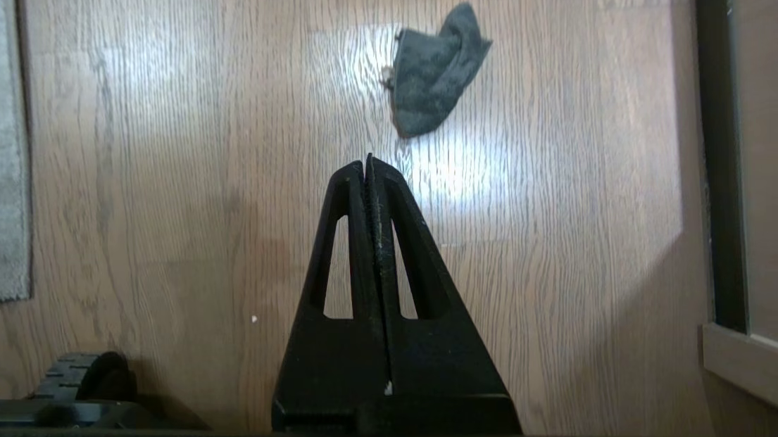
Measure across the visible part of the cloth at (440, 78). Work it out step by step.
Actual size ≈ 10.7 cm
Edge pixels: (419, 31), (454, 108)
Size in the image = √((454 - 419)² + (108 - 31)²) = 85 px
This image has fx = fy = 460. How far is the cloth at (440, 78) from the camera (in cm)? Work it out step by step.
Distance from the camera = focal length × actual size / size in the image = 460 × 10.7 / 85 = 57.9 cm
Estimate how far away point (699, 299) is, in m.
0.579
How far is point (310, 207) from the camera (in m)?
0.605
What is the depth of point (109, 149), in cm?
61.8
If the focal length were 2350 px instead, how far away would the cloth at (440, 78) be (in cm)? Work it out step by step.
Distance from the camera = focal length × actual size / size in the image = 2350 × 10.7 / 85 = 295.8 cm
